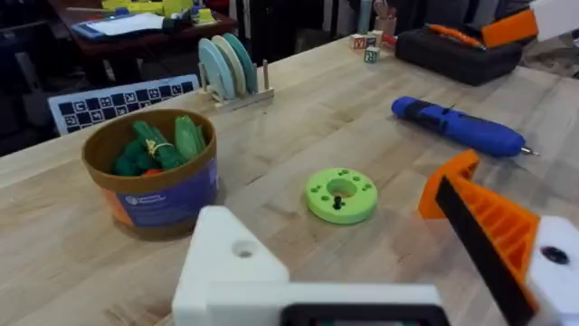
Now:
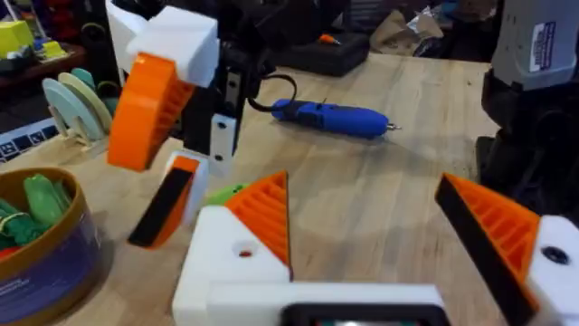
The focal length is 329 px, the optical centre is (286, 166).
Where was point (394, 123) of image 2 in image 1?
[532, 148]
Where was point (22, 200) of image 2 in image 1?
[171, 134]
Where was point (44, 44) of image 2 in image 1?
[200, 10]
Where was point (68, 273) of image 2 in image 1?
[191, 202]
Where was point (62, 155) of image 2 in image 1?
[199, 106]
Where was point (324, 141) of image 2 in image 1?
[441, 149]
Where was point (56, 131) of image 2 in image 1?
[191, 87]
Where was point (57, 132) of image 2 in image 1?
[192, 88]
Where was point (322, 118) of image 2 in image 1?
[446, 124]
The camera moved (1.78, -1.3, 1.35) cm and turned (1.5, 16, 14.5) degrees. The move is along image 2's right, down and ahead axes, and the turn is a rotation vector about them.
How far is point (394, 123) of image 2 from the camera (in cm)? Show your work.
Match in image 1: (532, 148)
Lens distortion: small
Corrected for the turn = (532, 148) rotated by (-1.5, -16, -14.5) degrees = (402, 117)
Parallax in x = 402 − 394 = 8 px, too small to triangulate
Depth ≈ 59.1 cm
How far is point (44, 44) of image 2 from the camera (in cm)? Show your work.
Match in image 1: (200, 10)
Lens distortion: small
Corrected for the turn = (200, 10) rotated by (-1.5, -16, -14.5) degrees = (51, 41)
Parallax in x = 51 − 44 = 7 px, too small to triangulate
Depth ≈ 132.2 cm
